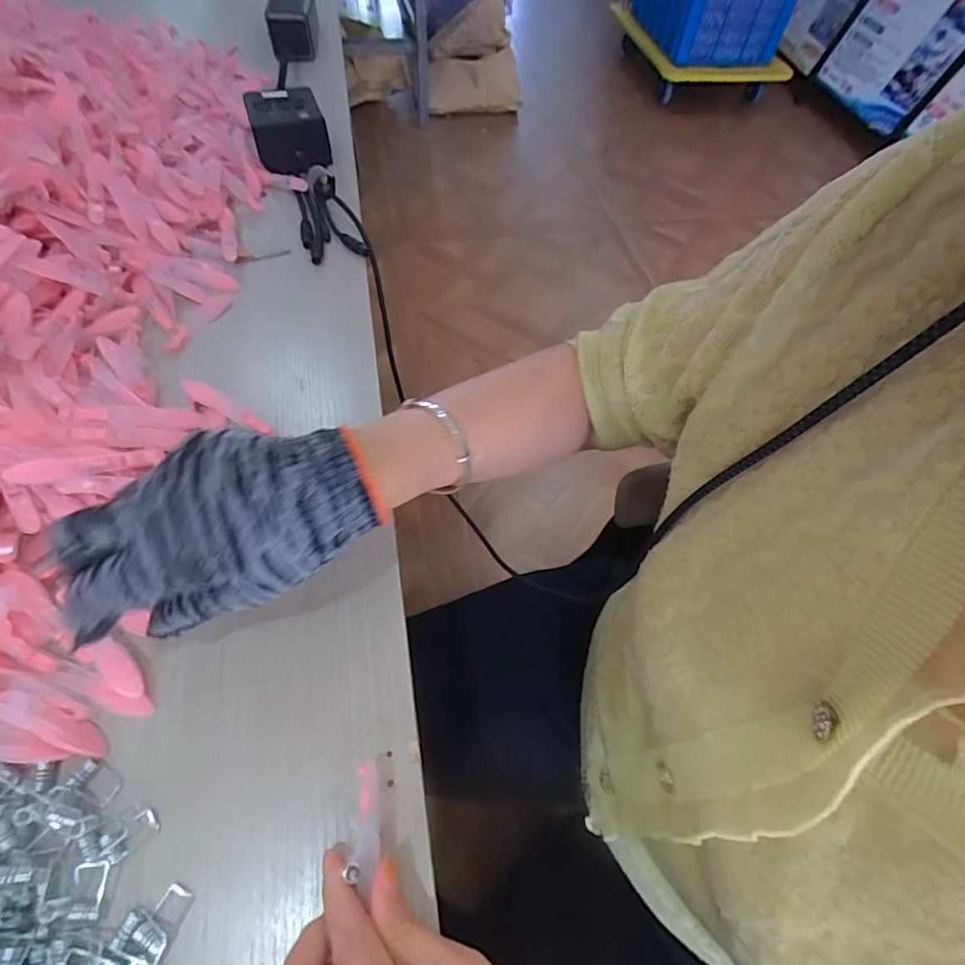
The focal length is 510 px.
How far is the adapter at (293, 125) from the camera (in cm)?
52.9
